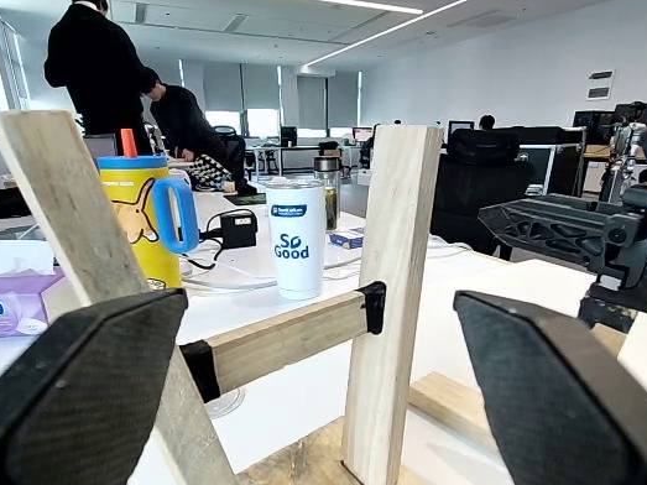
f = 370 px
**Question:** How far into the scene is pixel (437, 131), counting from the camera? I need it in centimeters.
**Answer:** Roughly 21.2 cm

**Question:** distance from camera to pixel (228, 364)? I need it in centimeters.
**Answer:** Roughly 15.5 cm

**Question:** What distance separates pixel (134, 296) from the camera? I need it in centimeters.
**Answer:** Roughly 8.1 cm

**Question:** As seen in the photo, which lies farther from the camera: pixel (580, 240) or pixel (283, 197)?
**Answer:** Pixel (283, 197)

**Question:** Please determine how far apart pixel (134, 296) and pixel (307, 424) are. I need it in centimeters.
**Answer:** Roughly 26.4 cm

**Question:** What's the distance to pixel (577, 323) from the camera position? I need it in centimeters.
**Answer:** Roughly 6.8 cm

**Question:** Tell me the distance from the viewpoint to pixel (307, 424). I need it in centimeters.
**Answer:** Roughly 30.3 cm

